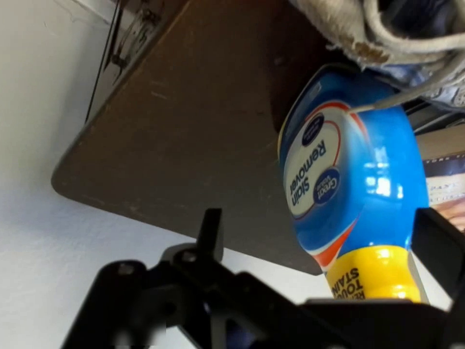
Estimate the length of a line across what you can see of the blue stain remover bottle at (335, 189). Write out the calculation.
True size ≈ 9.8 cm
Edge pixels: (286, 199), (424, 173)
Size in the image = √((424 − 286)² + (199 − 173)²) = 140 px
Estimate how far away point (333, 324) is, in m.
0.087
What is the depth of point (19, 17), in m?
0.791
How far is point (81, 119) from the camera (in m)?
0.779
